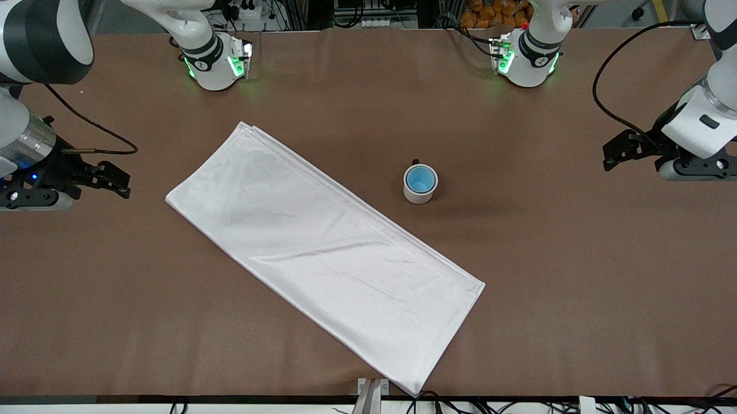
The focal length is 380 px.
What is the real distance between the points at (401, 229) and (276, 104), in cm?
58.8
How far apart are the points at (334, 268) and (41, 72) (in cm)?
74.4
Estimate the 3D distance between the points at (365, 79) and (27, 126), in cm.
93.7
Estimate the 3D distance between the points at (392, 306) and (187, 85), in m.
0.99
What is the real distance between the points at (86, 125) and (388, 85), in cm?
100.2
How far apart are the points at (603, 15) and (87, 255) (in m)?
2.92
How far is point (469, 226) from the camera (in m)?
1.09
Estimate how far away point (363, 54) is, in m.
1.30
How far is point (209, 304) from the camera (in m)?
1.03
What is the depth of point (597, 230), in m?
1.08
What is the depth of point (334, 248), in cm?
107.1
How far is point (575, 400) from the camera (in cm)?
93.9
